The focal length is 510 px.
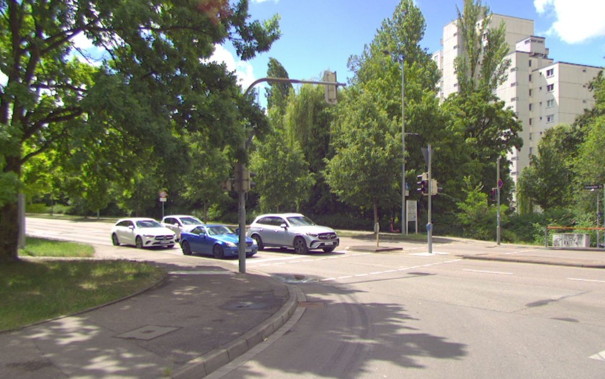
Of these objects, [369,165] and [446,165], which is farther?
[446,165]

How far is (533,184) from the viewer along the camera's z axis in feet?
152

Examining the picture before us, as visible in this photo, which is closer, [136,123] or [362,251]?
[136,123]

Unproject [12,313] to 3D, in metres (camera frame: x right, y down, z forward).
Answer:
(-3.99, 1.64, 6.86)

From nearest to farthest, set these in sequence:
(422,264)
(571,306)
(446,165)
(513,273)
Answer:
(571,306) → (513,273) → (422,264) → (446,165)

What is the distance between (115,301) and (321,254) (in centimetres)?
1234

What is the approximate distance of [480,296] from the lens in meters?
9.91

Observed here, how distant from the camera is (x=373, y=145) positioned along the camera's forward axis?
29.3m

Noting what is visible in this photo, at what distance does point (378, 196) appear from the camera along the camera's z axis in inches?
1232

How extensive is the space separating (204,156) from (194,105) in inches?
1259

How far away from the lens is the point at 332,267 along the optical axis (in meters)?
15.8

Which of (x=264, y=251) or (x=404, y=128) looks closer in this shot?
(x=264, y=251)

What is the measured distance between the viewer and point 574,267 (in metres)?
15.0

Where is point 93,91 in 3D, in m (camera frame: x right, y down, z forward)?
(-3.49, -1.56, 8.54)

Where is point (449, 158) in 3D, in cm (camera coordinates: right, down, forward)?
(1028, -205, 3549)

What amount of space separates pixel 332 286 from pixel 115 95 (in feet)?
19.0

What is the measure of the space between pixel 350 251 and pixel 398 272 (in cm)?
705

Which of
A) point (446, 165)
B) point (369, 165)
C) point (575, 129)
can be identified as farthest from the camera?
point (575, 129)

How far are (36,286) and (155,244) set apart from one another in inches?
603

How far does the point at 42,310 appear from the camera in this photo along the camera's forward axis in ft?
23.5

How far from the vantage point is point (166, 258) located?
1759 cm

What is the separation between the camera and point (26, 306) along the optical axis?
7.42m

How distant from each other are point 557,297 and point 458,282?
8.49 ft
